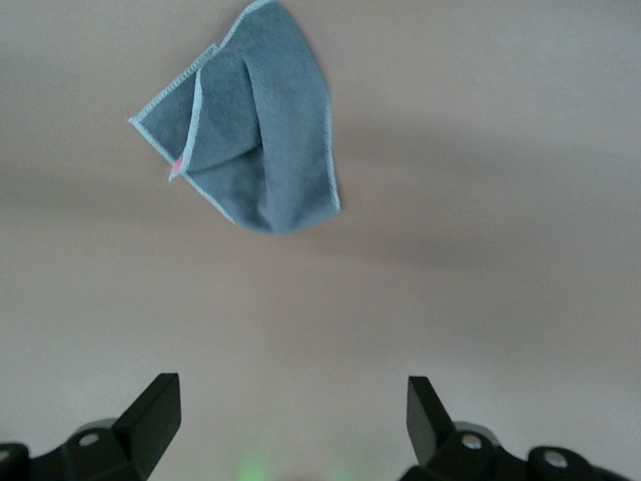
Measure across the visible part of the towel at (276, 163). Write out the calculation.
Physical size ~ 18.0 cm
Edges: (200, 56), (318, 222)
Apparent size = sqrt((318 - 200)**2 + (222 - 56)**2) = 204 px
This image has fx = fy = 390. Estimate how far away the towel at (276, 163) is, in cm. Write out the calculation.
Distance from the camera = focal length * physical size / apparent size = 390 * 18.0 / 204 = 34.4 cm
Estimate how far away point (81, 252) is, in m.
0.399
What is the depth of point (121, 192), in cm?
37.4
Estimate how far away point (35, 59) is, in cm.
31.9
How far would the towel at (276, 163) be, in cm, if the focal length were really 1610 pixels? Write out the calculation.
Distance from the camera = focal length * physical size / apparent size = 1610 * 18.0 / 204 = 142.1 cm
